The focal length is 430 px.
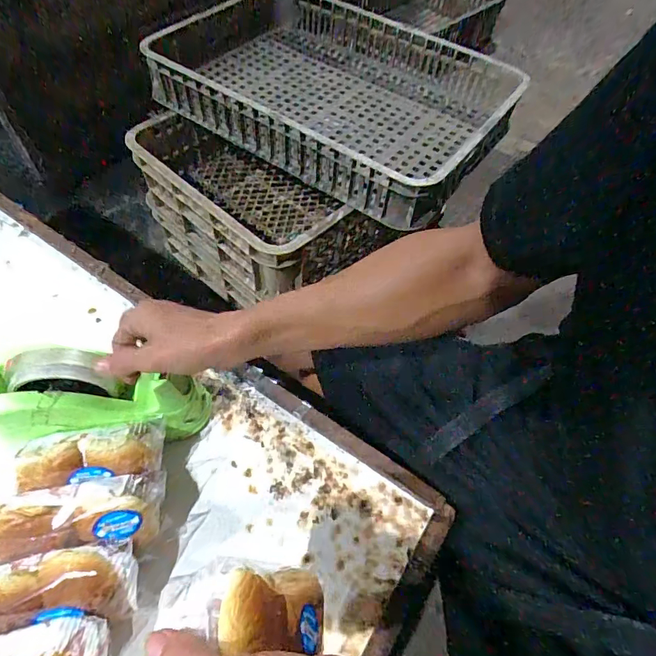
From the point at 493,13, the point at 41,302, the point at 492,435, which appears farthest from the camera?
the point at 493,13

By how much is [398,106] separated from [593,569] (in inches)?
31.53

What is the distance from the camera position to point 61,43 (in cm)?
76.1

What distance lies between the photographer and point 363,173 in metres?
0.63

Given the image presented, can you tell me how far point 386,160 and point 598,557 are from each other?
0.64m

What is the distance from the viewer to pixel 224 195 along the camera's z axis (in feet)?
2.94

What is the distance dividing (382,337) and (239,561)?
0.25 meters

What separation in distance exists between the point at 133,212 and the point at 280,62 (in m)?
0.48

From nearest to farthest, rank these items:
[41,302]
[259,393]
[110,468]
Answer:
[110,468]
[259,393]
[41,302]

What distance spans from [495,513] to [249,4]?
1.00 metres

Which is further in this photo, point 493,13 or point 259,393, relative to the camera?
point 493,13

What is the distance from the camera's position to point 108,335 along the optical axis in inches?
20.70

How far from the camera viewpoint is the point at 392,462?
460 mm

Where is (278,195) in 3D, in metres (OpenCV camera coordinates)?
(-0.106, -0.280, 0.905)

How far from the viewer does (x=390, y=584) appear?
402 millimetres

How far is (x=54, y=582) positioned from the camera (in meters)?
0.32

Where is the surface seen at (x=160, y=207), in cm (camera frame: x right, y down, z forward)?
(-33.3, -23.8, 83.7)

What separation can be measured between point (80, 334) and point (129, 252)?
0.56m

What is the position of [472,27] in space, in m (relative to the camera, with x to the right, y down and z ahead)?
(0.517, -1.076, 1.548)

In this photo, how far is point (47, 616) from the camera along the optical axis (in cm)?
31.8

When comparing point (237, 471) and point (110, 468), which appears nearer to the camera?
point (110, 468)

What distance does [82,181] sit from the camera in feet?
3.26
